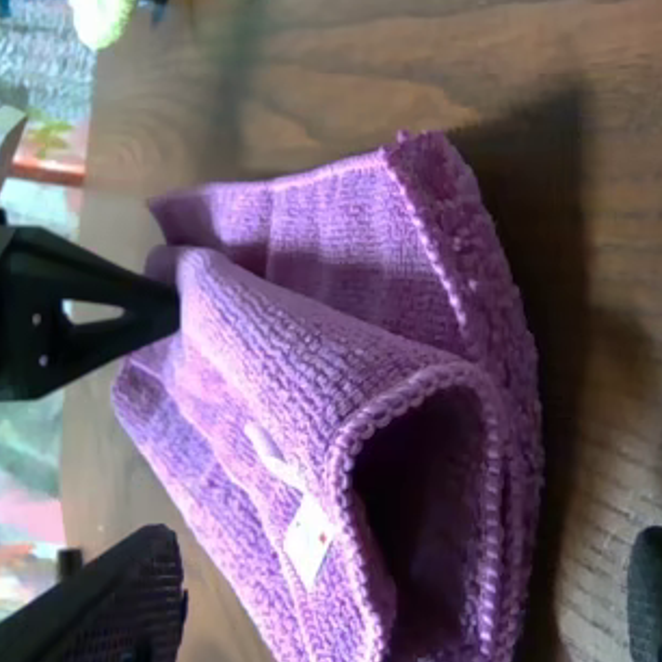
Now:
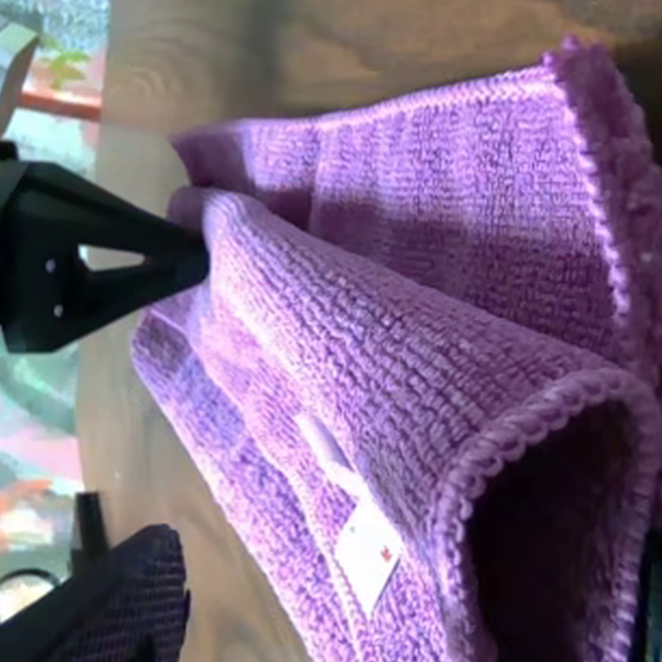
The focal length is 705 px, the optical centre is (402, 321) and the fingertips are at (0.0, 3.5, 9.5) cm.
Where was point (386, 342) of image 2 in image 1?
[304, 354]
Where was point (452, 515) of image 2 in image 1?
[338, 469]
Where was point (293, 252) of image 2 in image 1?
[245, 292]
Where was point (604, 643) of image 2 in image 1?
[480, 579]
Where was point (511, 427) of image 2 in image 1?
[381, 403]
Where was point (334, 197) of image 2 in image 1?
[284, 248]
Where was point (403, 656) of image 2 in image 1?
[333, 614]
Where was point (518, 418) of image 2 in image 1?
[387, 397]
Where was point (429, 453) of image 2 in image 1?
[324, 426]
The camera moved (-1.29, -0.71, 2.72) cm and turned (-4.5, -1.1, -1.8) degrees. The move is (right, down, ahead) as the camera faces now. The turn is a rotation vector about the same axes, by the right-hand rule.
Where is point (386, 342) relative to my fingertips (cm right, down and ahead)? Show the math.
Match in image 1: (304, 354)
Lens distortion: small
With the camera's turn undone = (304, 354) rotated by (4.5, 1.1, 1.8) degrees = (318, 296)
Disparity in x = 318 - 386 = -68 px
Pixels from centre = 318 - 402 = -84 px
Depth = (focal length × move right - pixels from centre × move ahead) / disparity = (705 × (-1.29) - (-84) × 2.72) / (-68) = (-909.45 - (-228.48)) / (-68) = -680.97 / (-68) = 10.0 cm
Right of the camera = (x - centre x) × depth / focal length = (386 - 402) × 10.0 / 705 = -0.2 cm
Down from the camera = (y - centre y) × depth / focal length = (342 - 321) × 10.0 / 705 = 0.3 cm
Offset = (right, down, depth) - fingertips = (-0.2, 0.3, 10.0) - (0.0, 3.5, 9.5) = (-0.2, -3.2, 0.5) cm
Is that point where the fingertips would close? no
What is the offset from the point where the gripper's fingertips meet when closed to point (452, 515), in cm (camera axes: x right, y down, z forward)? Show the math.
Match in image 1: (338, 469)
Lens distortion: small
With the camera's turn undone = (338, 469) rotated by (4.5, 1.1, 1.8) degrees = (349, 410)
Disparity in y = 410 - 515 = -105 px
Pixels from centre = 410 - 321 = 89 px
Depth = (focal length × move down - pixels from centre × move ahead) / disparity = (705 × (-0.71) - 89 × 2.72) / (-105) = (-500.55 - 242.08) / (-105) = -742.63 / (-105) = 7.1 cm
Right of the camera = (x - centre x) × depth / focal length = (452 - 402) × 7.1 / 705 = 0.5 cm
Down from the camera = (y - centre y) × depth / focal length = (515 - 321) × 7.1 / 705 = 2.0 cm
Offset = (right, down, depth) - fingertips = (0.5, 2.0, 7.1) - (0.0, 3.5, 9.5) = (0.5, -1.5, -2.4) cm
Is that point where the fingertips would close? no
